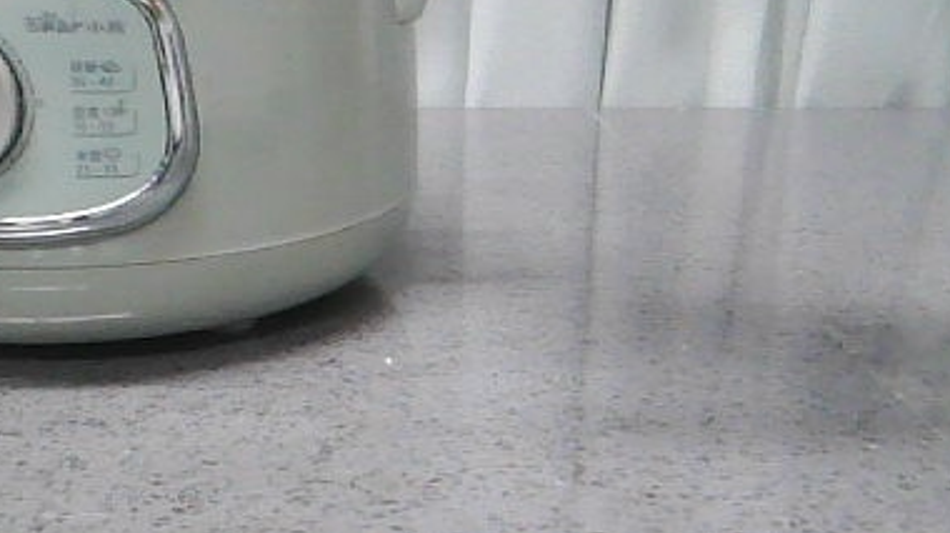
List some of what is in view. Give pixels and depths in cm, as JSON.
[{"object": "pale green electric cooking pot", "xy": [11, 116], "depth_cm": 32.5}]
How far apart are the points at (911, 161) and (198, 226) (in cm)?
66.4
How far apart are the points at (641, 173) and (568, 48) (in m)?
0.098
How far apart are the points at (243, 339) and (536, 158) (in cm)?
48.9
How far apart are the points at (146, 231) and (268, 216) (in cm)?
3.9
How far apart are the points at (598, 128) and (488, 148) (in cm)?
7.5
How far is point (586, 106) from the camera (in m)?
0.831
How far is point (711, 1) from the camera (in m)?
0.823
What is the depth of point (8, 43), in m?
0.323
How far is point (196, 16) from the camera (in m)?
0.339
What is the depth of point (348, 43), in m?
0.376
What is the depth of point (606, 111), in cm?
83.2
